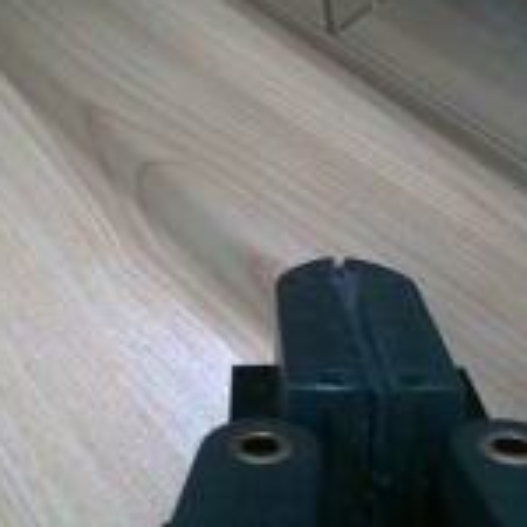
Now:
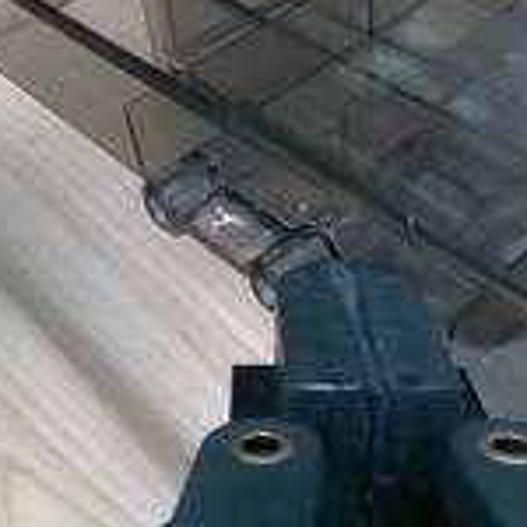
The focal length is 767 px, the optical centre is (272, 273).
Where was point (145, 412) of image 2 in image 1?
[213, 68]
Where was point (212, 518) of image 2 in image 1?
on the gripper
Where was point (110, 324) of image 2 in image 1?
[175, 6]
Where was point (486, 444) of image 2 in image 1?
on the gripper
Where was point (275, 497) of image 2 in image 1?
on the gripper
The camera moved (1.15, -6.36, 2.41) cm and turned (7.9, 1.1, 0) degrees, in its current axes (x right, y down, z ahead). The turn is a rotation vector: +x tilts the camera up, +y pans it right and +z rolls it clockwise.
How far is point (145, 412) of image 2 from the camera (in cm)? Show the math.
Same point in image 1: (213, 68)
Lens distortion: small
With the camera's turn undone = (213, 68) rotated by (-7.9, -1.1, 0) degrees = (200, 178)
Shift in y = 178 - 412 = -234 px
Pixels from centre = 178 - 273 = -95 px
Depth = (focal length * move down - pixels from centre * move ahead) / shift = (767 * (-6.36) - (-95) * 2.41) / (-234) = (-4878.12 - (-228.95)) / (-234) = -4649.17 / (-234) = 19.9 cm
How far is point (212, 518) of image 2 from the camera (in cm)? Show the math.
Same point in image 1: it moves with the camera, so can't triangulate
Depth by eye ~ 6.2 cm
